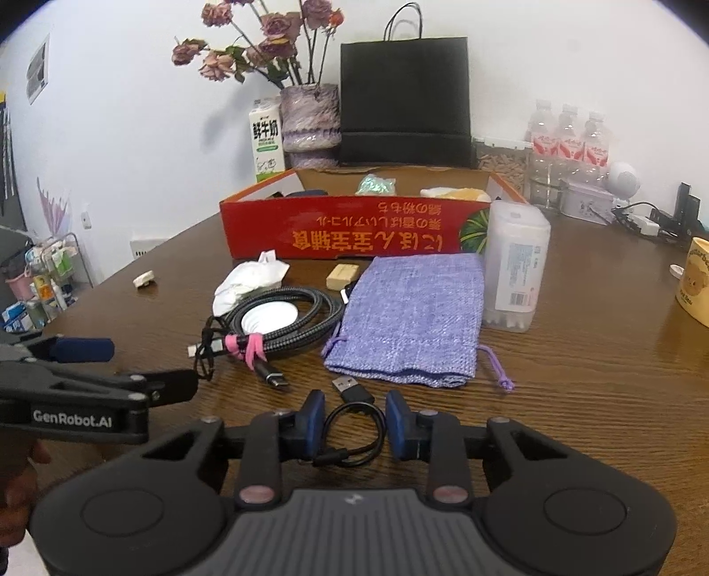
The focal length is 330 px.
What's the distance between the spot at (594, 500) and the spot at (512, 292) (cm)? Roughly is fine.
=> I get 19 cm.
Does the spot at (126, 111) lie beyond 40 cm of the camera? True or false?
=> true
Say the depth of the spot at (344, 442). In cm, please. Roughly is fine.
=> The camera is 16 cm from the spot at (344, 442).
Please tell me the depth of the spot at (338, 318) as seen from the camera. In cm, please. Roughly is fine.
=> Looks like 23 cm.
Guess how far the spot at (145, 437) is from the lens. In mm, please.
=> Somewhere near 104 mm.
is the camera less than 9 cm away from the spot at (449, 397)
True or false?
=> false
